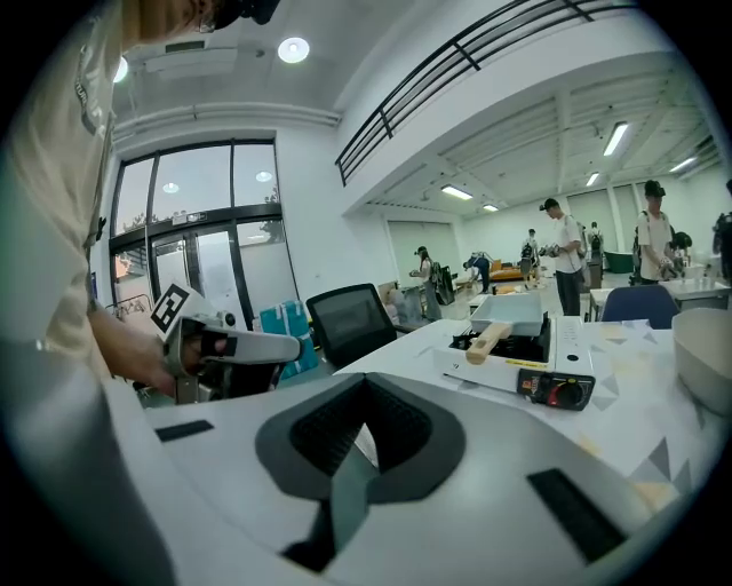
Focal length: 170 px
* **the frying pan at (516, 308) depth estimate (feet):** 1.3
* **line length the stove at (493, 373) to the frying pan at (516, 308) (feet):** 0.8
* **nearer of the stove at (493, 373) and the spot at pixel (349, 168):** stove at (493, 373)
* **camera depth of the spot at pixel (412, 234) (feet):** 14.4
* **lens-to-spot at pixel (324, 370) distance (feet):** 6.5
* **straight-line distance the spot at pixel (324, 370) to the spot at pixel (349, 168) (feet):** 11.9
